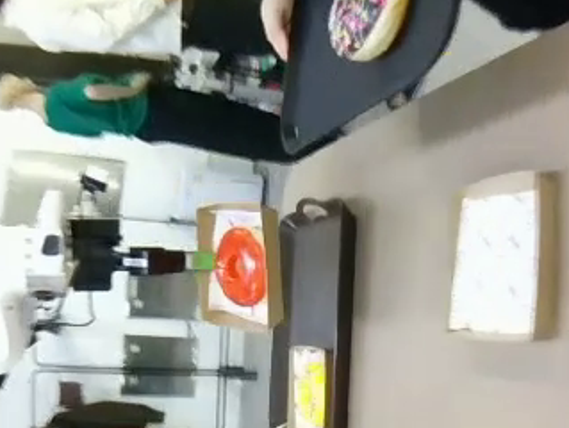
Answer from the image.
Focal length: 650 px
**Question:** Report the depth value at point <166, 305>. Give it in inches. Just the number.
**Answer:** 159.3

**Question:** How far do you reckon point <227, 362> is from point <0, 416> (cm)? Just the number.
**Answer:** 150.8

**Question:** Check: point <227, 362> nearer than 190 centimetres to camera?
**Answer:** no

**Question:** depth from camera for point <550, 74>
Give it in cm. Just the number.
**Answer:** 53.6

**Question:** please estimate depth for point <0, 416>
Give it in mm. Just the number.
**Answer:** 3634

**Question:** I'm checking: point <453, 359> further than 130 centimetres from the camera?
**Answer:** no

